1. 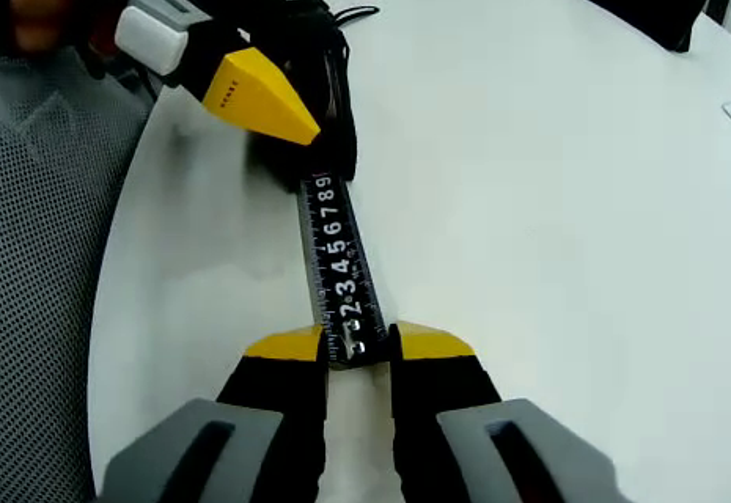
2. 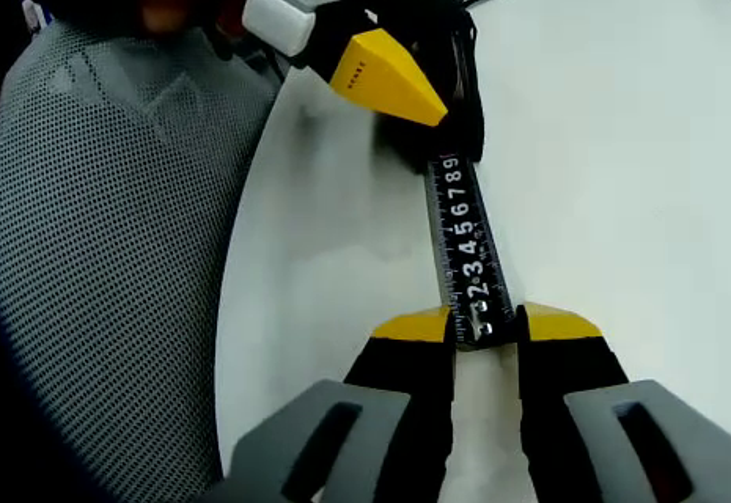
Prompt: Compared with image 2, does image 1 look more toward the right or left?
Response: Right

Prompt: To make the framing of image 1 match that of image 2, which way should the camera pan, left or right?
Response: Left

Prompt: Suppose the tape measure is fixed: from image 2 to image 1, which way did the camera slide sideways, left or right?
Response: Right

